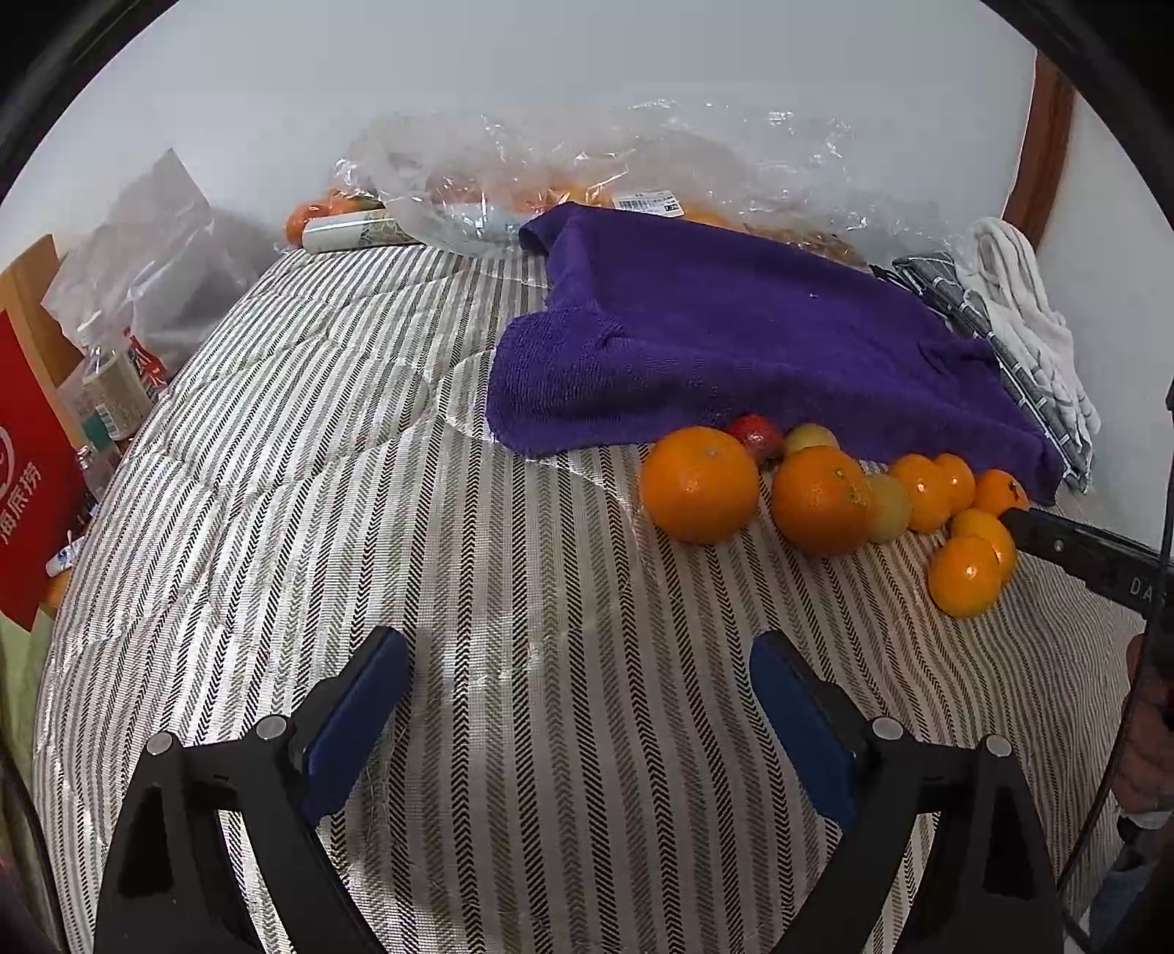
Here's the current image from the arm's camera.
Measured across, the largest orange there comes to 3.9 centimeters.
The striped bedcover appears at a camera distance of 14.8 centimeters.
